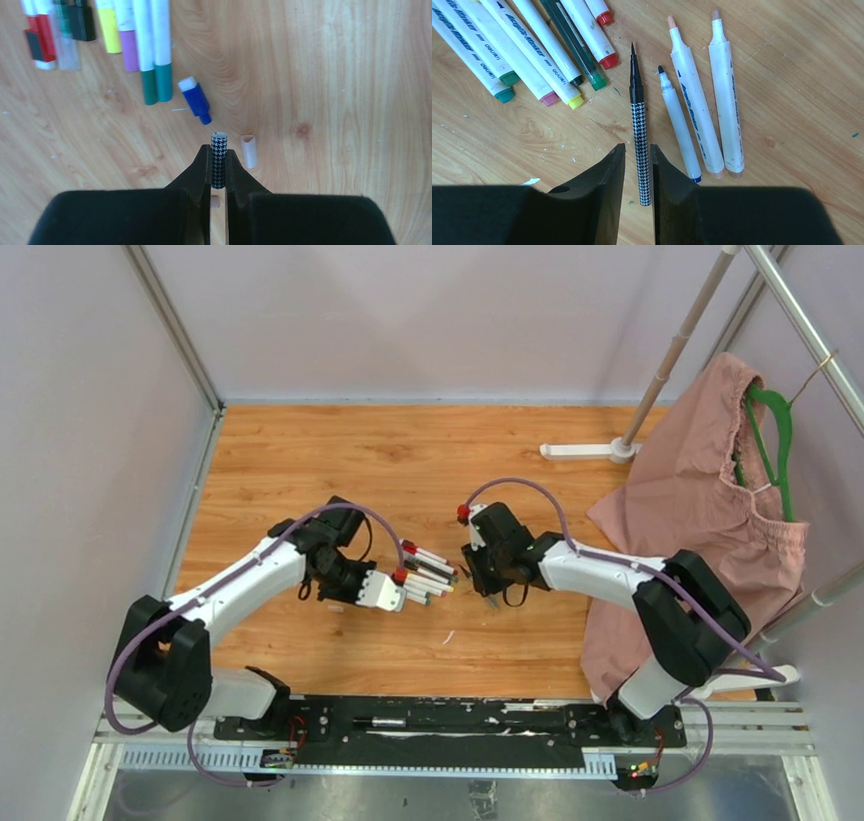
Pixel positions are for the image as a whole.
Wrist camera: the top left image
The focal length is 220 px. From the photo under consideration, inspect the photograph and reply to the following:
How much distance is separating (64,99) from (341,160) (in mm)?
264

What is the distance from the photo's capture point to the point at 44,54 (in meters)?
0.174

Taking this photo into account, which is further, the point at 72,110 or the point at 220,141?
the point at 72,110

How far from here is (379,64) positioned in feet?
0.488

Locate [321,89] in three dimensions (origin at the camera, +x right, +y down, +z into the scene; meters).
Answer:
(0.076, -0.026, 0.164)

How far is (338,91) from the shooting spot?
163 mm

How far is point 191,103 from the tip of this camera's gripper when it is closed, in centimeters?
5.0

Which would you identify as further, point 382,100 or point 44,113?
point 44,113

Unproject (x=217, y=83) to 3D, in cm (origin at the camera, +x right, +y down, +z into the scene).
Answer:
(-0.2, -3.3, 17.6)

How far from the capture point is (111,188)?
0.272 meters

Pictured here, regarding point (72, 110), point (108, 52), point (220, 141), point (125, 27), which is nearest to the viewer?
point (220, 141)

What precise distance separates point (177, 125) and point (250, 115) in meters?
0.068

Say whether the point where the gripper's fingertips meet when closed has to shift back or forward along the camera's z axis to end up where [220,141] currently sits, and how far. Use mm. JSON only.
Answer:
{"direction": "back", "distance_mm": 24}

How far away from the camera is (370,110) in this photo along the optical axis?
167 mm

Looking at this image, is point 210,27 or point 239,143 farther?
point 239,143

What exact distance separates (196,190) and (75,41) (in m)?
0.170

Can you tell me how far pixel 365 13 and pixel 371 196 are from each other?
168 mm

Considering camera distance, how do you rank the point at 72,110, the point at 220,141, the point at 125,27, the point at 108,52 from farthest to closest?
the point at 72,110 > the point at 108,52 > the point at 125,27 > the point at 220,141

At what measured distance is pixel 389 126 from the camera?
0.171 m

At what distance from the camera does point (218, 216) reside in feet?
0.873

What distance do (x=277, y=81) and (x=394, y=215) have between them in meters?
0.189

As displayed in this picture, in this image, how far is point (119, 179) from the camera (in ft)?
0.852

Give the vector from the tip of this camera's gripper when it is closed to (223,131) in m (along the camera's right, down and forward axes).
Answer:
(0.004, -0.012, 0.050)

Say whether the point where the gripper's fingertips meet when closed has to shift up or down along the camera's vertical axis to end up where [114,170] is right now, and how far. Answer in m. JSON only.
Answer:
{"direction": "down", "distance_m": 0.034}

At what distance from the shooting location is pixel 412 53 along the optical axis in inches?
5.60

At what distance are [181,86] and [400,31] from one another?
15.0 centimetres

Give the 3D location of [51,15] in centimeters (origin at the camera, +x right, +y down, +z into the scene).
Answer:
(-12.3, -8.0, 15.9)
